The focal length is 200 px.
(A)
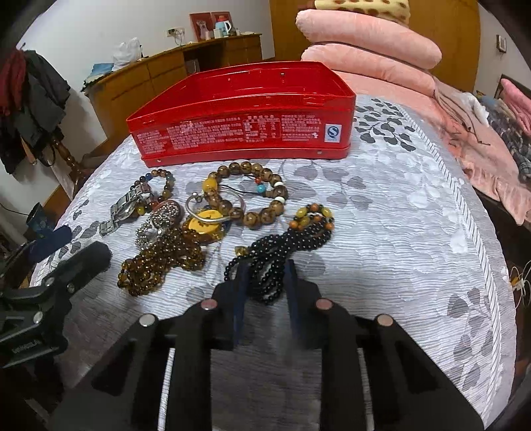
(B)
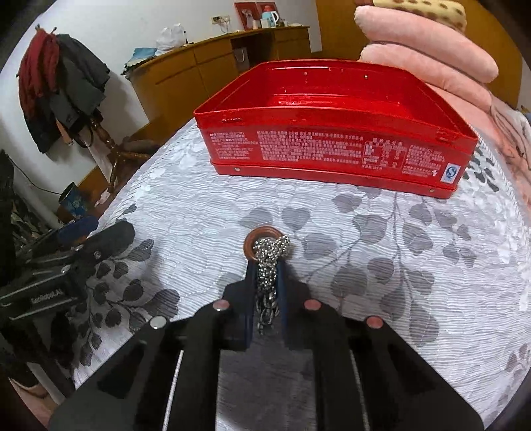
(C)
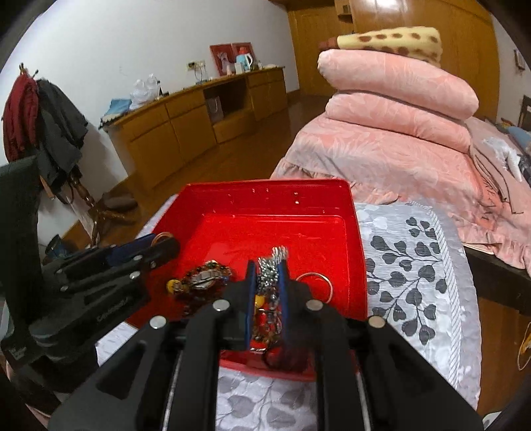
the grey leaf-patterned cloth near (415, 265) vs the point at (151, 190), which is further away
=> For the grey leaf-patterned cloth near (415, 265) versus the point at (151, 190), the deeper object is the point at (151, 190).
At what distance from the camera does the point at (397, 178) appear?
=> The camera sees the point at (397, 178) at a depth of 20 inches.
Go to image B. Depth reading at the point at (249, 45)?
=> Seen from the camera, the point at (249, 45) lies at a depth of 59 inches.
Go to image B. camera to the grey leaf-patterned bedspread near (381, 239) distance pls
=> The camera sees the grey leaf-patterned bedspread near (381, 239) at a depth of 5 inches.
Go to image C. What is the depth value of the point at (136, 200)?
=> The distance between the lens and the point at (136, 200) is 55 inches.
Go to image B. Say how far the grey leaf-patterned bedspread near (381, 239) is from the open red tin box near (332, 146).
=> Between the grey leaf-patterned bedspread near (381, 239) and the open red tin box near (332, 146), the distance is 3 inches.
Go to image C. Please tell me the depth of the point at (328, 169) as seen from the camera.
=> The scene depth at the point at (328, 169) is 26 inches.
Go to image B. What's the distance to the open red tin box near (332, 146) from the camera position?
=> The open red tin box near (332, 146) lies at roughly 5 inches from the camera.
